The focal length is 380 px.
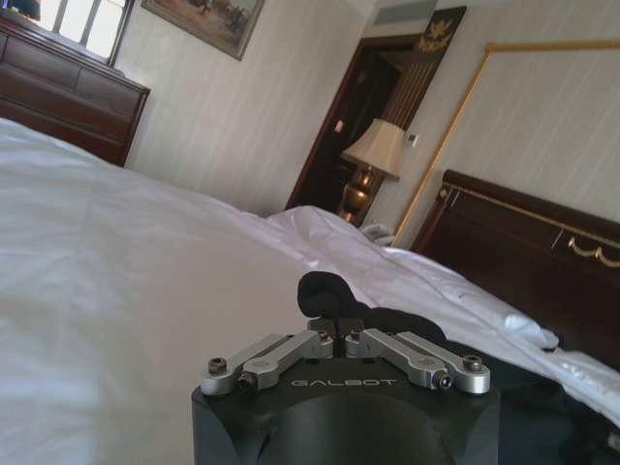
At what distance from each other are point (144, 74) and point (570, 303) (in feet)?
10.123

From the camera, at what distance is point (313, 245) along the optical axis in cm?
145.8

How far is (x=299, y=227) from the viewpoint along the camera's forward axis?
1.595 meters

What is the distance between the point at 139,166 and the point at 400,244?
2170 millimetres

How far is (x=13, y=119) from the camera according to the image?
2260 mm

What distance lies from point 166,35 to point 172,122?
63.6 centimetres

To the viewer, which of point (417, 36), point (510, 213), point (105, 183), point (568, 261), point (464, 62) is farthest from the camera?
point (417, 36)

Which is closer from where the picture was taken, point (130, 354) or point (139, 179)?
point (130, 354)

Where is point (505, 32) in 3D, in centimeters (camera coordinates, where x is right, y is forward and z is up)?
(115.9, 227.5, 123.9)

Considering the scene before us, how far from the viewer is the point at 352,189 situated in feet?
8.541

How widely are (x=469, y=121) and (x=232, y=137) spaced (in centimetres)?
196.7

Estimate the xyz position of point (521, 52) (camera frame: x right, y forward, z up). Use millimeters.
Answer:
(1187, 2148, 1055)

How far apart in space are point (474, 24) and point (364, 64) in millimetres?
1188

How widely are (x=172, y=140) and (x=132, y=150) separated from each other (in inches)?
12.77

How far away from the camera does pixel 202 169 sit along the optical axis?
3.339 m

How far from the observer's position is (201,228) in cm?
102.8

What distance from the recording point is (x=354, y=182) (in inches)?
104.01

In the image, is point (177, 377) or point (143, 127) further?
point (143, 127)

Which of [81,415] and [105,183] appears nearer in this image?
[81,415]

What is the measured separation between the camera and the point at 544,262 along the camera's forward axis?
1.734 metres

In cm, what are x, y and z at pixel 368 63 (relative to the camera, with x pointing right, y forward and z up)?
(51.9, 349.7, 161.0)

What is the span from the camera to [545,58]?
6.647 ft

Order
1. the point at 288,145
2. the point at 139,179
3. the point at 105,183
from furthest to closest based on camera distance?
the point at 288,145 → the point at 139,179 → the point at 105,183
